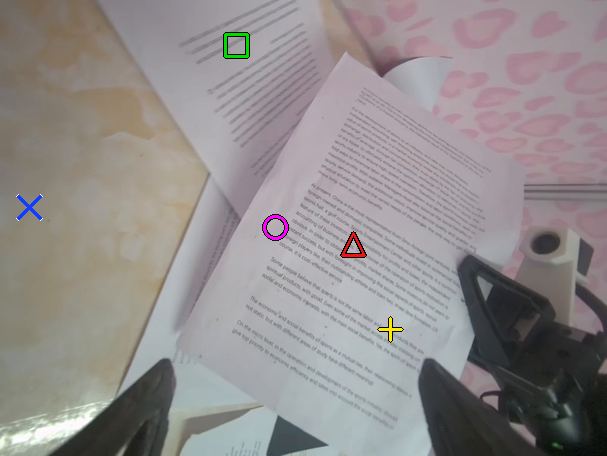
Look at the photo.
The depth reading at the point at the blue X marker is 130 mm.
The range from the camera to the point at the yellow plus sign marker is 207 mm.
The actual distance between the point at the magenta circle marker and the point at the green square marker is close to 147 mm.
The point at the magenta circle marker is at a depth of 199 mm.
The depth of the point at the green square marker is 212 mm.
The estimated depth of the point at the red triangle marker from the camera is 209 mm.
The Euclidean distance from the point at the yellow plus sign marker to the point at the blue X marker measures 244 mm.
